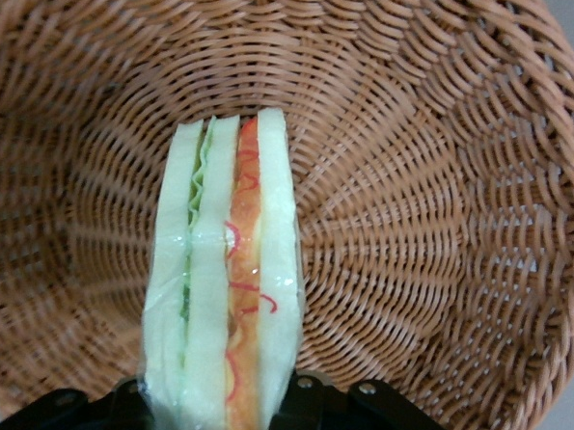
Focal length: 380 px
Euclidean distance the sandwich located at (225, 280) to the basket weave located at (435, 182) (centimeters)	12.5
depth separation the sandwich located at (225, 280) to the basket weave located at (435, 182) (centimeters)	7.4
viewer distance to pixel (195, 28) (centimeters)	17.7
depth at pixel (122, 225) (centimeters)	19.6
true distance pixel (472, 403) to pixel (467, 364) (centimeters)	1.8
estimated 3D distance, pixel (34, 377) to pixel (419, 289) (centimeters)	20.7
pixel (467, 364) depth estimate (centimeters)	18.8
